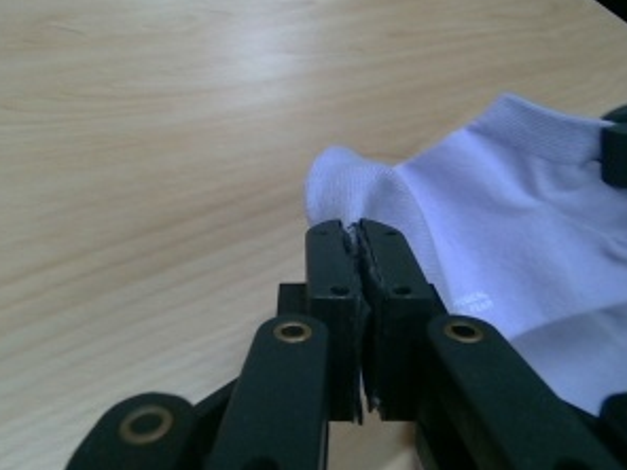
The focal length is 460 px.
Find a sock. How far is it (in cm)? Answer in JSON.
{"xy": [545, 246], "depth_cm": 17.3}
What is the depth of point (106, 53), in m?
0.27
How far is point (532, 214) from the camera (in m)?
0.18
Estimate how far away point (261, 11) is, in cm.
32.8
